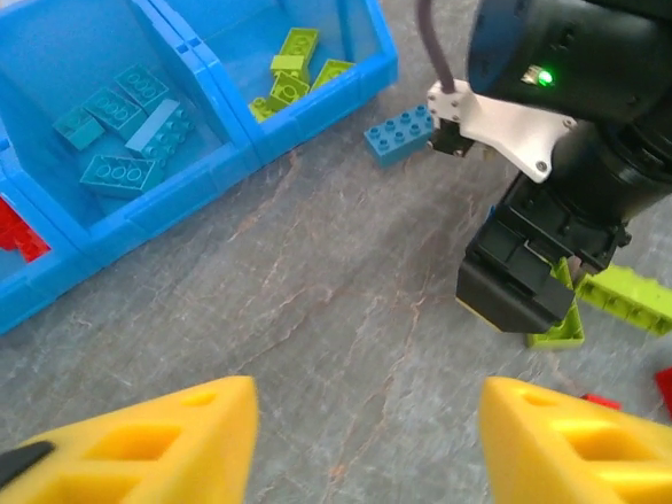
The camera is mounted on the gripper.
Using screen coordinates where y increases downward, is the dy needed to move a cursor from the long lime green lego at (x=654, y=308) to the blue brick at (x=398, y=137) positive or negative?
negative
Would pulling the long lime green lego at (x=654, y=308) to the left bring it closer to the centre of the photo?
yes
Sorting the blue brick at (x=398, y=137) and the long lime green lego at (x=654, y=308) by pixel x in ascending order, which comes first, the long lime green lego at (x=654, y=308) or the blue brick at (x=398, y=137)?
the blue brick
